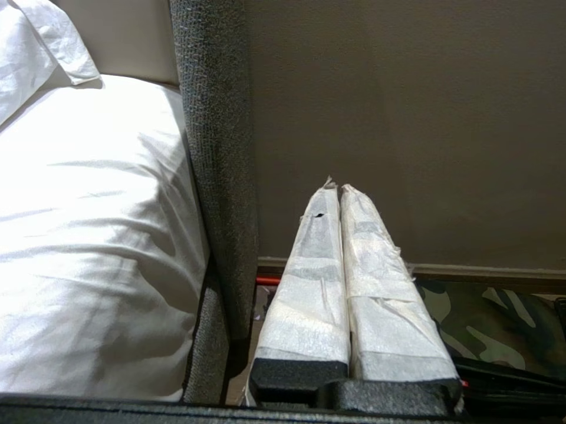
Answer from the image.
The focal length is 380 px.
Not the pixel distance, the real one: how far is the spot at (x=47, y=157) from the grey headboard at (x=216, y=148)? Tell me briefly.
My estimate is 168 millimeters.
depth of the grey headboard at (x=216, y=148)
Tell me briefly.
It's roughly 454 millimeters from the lens.
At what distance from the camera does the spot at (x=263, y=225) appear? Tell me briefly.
Depth: 909 millimeters.
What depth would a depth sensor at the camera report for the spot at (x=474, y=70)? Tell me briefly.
Close to 648 millimeters.
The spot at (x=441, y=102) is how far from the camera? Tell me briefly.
The depth is 690 millimeters.
